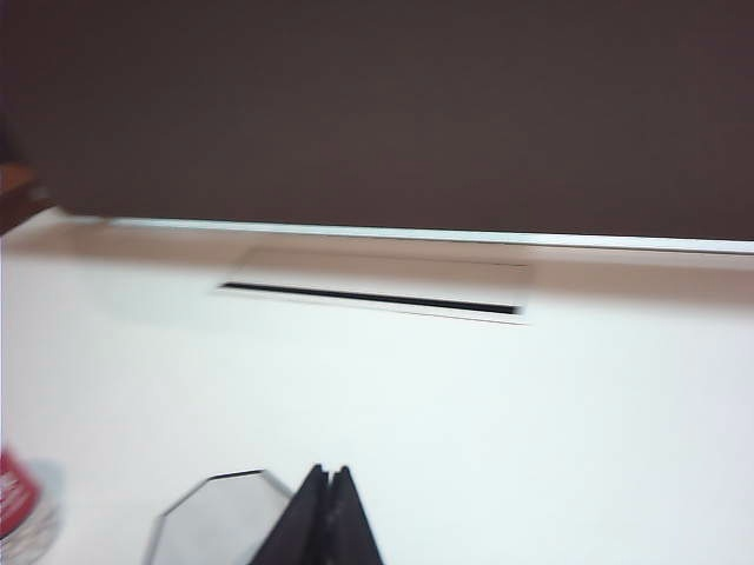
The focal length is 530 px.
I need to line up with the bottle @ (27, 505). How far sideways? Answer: 24.5 cm to the left
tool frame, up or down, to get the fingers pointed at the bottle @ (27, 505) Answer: down
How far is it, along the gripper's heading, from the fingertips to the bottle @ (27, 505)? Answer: 17.1 cm
